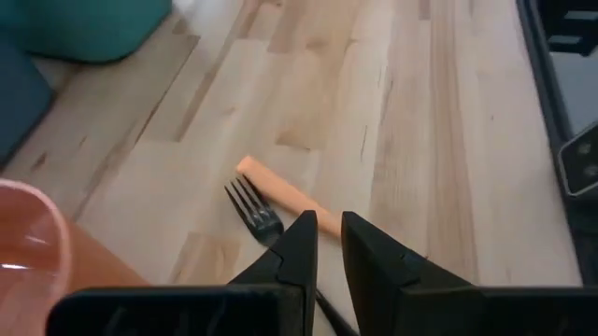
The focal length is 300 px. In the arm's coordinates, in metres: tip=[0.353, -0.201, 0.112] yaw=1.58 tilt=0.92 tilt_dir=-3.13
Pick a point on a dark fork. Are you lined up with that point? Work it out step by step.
Dark fork: pixel (254, 209)
Where the gripper would land if it went straight down: (319, 290)
Error right in the picture ≈ -0.048 m
Error up in the picture ≈ 0.060 m
Picture right, in the arm's axes = (cos(yaw), sin(yaw)) = (cos(1.58), sin(1.58)) = (-0.009, 1.000)
Picture up, in the arm's axes = (-sin(yaw), cos(yaw)) = (-1.000, -0.009)
Move = error right × picture right + error up × picture up = -0.048 × (-0.009, 1.000) + 0.060 × (-1.000, -0.009) = (-0.060, -0.049) m
New position = tip + move = (0.353, -0.201) + (-0.060, -0.049) = (0.293, -0.250) m
Length of the move = √((-0.060)² + (-0.049)²) = 0.077 m
Lined up (within 0.02 m)? 0.077 ≥ 0.02, so no
